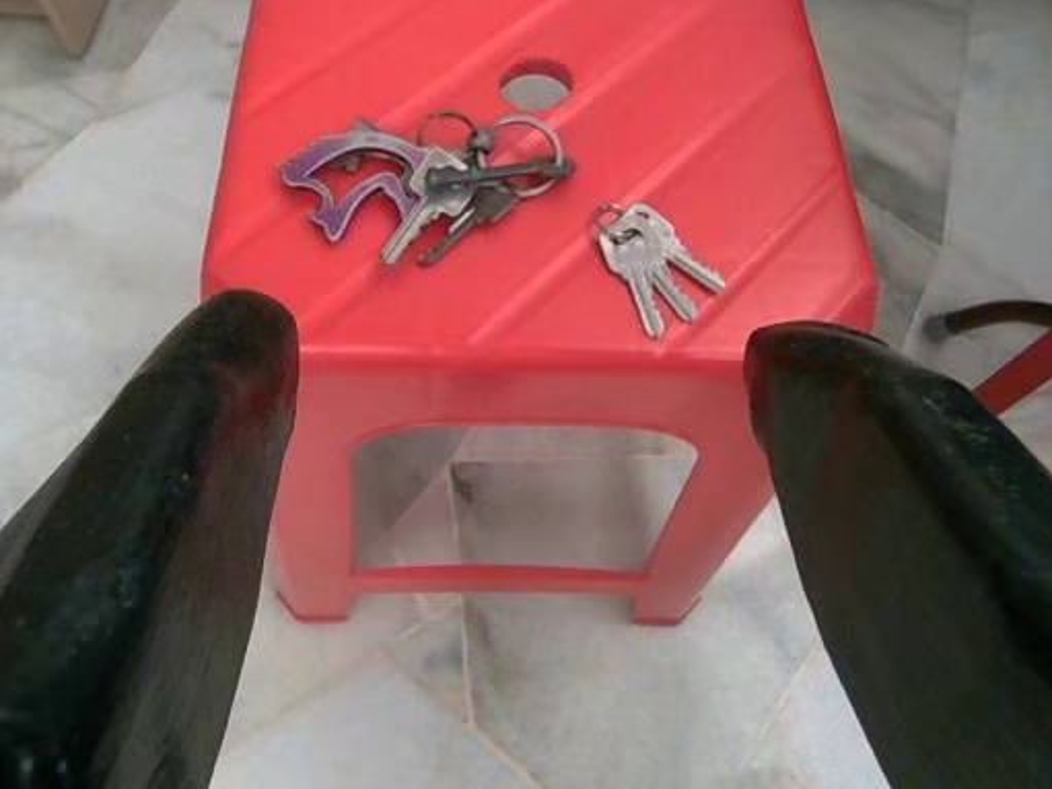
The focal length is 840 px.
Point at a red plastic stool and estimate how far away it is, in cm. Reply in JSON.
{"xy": [400, 7], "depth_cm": 37.7}
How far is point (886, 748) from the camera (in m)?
0.074
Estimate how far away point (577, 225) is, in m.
0.318
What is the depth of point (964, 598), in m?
0.062
